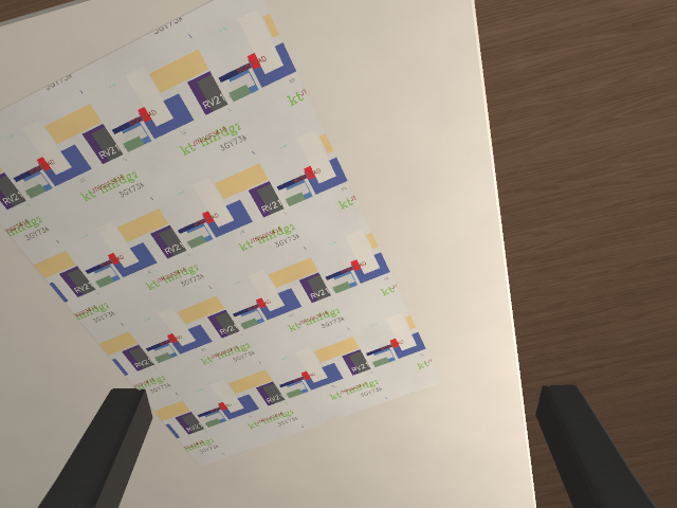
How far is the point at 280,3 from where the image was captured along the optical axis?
286mm

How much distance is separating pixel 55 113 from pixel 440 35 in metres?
0.221

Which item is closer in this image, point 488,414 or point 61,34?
point 61,34

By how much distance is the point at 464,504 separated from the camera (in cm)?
47.6

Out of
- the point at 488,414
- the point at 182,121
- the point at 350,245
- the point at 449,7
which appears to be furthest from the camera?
the point at 488,414

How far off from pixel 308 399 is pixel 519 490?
20.9cm

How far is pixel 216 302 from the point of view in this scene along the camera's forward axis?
14.65 inches

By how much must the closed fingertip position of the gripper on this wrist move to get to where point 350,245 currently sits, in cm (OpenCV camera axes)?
(0.7, -3.9, 23.0)

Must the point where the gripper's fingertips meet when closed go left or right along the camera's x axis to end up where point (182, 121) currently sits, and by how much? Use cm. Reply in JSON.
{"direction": "left", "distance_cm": 9.1}

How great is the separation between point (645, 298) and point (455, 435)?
1155 millimetres

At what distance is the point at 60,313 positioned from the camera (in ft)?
1.228

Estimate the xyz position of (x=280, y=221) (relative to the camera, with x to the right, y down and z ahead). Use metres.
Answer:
(-0.037, -0.020, 0.345)

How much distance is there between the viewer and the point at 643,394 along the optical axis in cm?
152.0

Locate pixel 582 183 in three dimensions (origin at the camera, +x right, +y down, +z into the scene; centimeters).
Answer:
(54.7, -15.8, 122.0)

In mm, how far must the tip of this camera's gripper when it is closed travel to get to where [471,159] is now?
237

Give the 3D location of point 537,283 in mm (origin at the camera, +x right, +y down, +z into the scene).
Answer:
(491, 72, 1341)

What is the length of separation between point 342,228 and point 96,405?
0.781 ft

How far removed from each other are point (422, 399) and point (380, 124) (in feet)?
0.710

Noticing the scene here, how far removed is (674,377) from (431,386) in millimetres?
1396

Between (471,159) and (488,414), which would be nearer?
(471,159)

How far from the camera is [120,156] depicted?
32.3 cm

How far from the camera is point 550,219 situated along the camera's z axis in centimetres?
126.0

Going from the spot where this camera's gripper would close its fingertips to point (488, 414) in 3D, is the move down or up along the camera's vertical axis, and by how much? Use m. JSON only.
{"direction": "down", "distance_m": 0.092}

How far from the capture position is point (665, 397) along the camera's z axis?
60.11 inches

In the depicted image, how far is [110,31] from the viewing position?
29.1cm

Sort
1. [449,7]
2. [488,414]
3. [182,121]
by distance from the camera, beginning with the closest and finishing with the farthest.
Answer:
[449,7]
[182,121]
[488,414]
